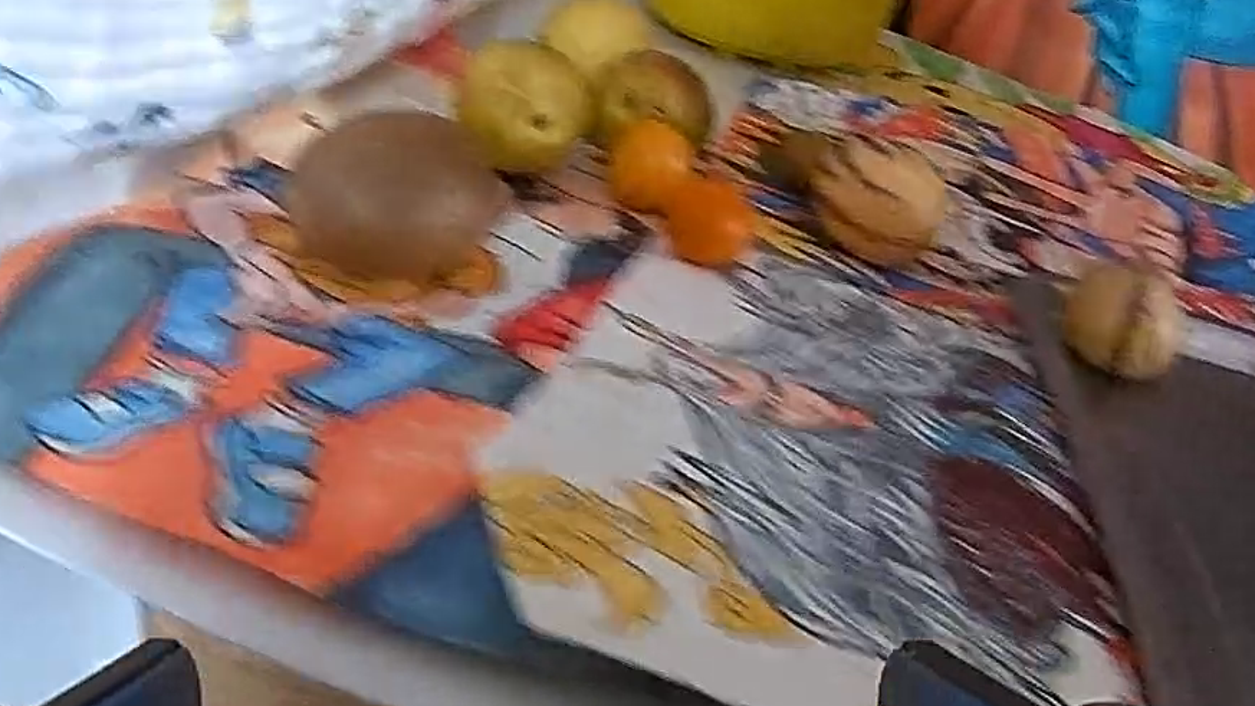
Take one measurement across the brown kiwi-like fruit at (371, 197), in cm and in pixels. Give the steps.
True size ≈ 6.6 cm
Edge pixels: (285, 179), (498, 225)
Size in the image = sqrt((498 - 285)^2 + (225 - 179)^2) = 218 px
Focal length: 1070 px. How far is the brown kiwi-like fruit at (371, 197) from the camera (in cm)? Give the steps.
Distance from the camera = focal length * true size / size in the image = 1070 * 6.6 / 218 = 32.4 cm
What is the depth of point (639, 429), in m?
0.266
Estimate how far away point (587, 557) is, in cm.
20.4
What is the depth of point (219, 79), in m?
0.290
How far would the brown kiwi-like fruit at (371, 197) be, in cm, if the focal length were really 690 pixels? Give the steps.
Distance from the camera = focal length * true size / size in the image = 690 * 6.6 / 218 = 20.9 cm
